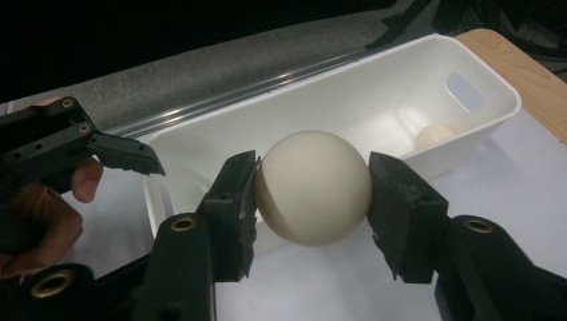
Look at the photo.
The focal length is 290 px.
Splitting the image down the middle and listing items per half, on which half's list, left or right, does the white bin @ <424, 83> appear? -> right
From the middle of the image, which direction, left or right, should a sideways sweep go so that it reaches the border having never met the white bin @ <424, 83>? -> left
